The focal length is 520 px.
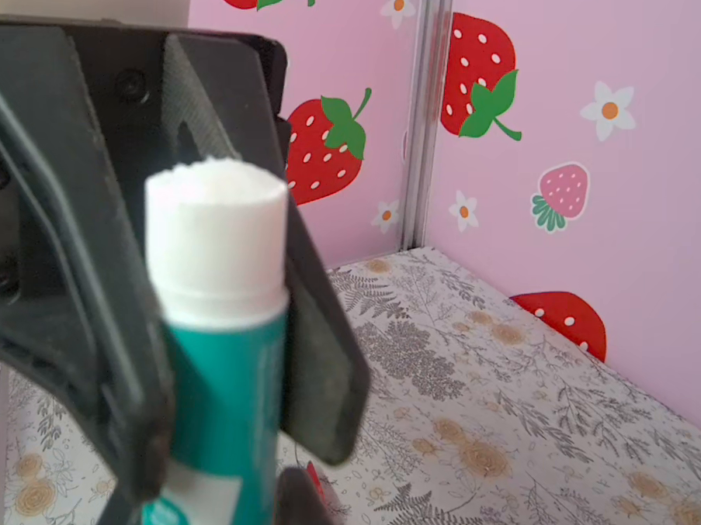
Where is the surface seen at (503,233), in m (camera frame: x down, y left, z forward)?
(-0.046, -0.215, 0.872)

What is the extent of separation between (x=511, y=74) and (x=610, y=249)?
0.820 ft

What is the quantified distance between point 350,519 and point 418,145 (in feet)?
1.96

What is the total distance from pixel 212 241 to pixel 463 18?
2.851 feet

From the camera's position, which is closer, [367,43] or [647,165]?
[647,165]

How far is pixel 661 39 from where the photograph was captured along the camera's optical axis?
634 millimetres

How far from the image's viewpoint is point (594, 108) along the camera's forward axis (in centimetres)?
71.3

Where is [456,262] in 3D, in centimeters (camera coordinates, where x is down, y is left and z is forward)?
(-0.5, -16.4, 96.5)

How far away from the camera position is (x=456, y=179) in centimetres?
92.6

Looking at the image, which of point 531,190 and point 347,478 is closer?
point 347,478

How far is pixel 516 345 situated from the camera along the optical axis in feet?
2.58

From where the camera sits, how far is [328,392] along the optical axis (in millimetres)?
83

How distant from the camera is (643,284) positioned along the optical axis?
2.356 ft

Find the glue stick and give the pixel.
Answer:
[221,364]

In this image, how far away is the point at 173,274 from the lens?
0.07 metres

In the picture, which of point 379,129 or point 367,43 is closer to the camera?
point 367,43

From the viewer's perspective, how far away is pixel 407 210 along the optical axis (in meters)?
1.00

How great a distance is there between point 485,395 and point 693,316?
0.22m
